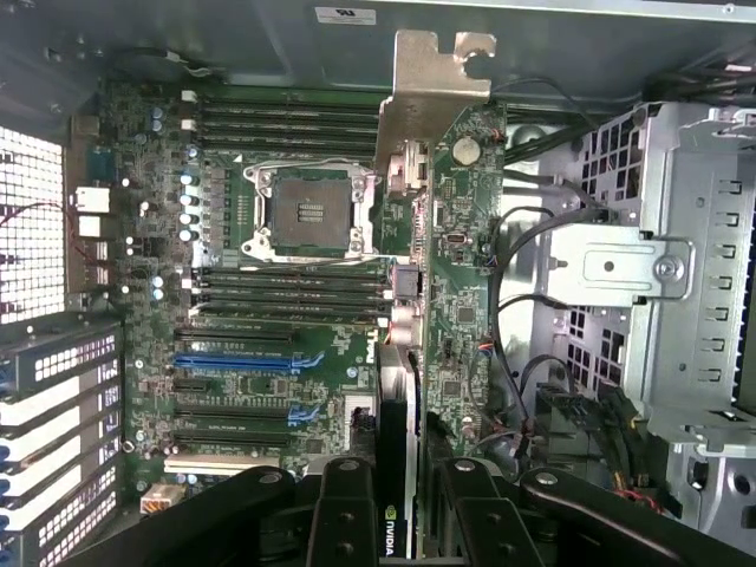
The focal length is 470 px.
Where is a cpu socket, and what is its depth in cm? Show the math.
Pixel: (311, 219)
Edge pixels: (254, 211), (367, 214)
Size in pixels = √((367 - 254)² + (214 - 211)²) = 113 px
Real size ≈ 8.5 cm
Distance from the camera = focal length · real size / size in pixels = 470 · 8.5 / 113 = 35.4 cm
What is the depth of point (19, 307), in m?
0.276
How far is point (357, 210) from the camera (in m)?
0.344
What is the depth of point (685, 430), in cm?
24.8
